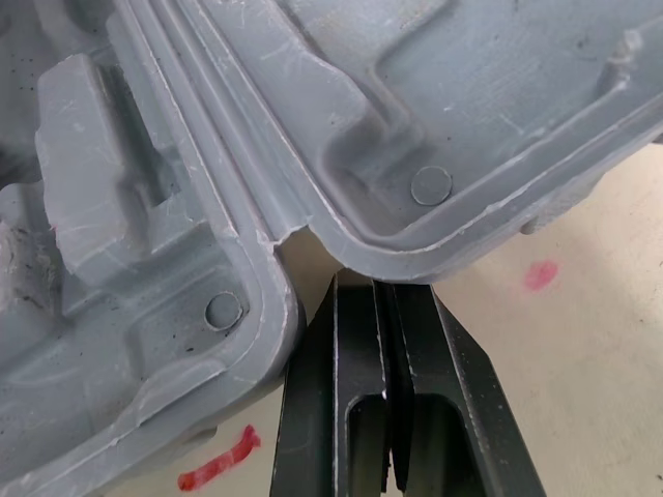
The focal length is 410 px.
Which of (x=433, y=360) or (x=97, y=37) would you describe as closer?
(x=433, y=360)

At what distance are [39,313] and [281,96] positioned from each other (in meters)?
0.073

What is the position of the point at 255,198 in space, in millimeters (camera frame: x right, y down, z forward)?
(-14, -9, 75)

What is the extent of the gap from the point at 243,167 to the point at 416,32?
1.75 inches

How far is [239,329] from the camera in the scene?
0.217 ft

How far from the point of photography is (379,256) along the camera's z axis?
0.062m

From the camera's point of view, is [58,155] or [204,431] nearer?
[204,431]

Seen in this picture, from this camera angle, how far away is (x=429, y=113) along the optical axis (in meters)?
0.077

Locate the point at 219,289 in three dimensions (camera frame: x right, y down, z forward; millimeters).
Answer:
(-25, 9, 88)

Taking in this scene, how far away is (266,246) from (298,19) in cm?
5.8

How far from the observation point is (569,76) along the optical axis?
2.70 inches

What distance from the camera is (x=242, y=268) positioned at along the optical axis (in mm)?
70

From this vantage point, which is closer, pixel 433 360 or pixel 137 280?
pixel 433 360

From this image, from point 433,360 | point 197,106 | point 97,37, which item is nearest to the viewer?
point 433,360

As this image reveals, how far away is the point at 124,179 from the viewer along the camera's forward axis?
9.6 centimetres

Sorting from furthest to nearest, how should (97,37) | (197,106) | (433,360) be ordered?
1. (97,37)
2. (197,106)
3. (433,360)

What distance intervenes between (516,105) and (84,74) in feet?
0.369

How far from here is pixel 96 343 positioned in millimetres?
91

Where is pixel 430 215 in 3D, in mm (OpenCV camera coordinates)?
(15, -5, 63)

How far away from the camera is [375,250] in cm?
6.2

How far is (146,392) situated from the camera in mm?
66

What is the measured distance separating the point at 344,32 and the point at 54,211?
0.078 meters

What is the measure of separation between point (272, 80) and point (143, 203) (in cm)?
4.2
